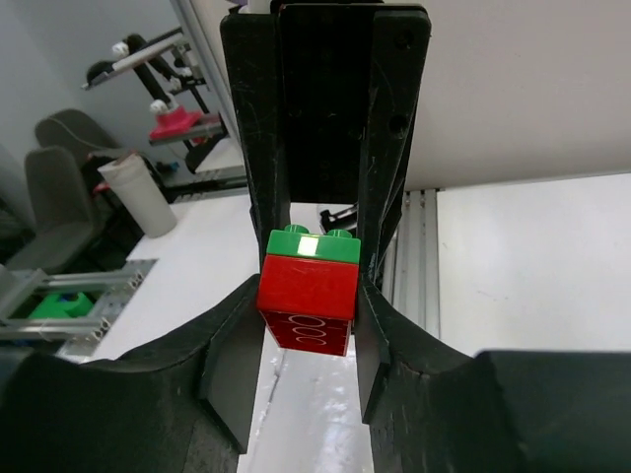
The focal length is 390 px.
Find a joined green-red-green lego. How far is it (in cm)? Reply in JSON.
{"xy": [294, 240], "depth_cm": 13.7}
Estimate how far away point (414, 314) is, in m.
0.56
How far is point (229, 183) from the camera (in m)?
1.06
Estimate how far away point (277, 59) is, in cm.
15.6
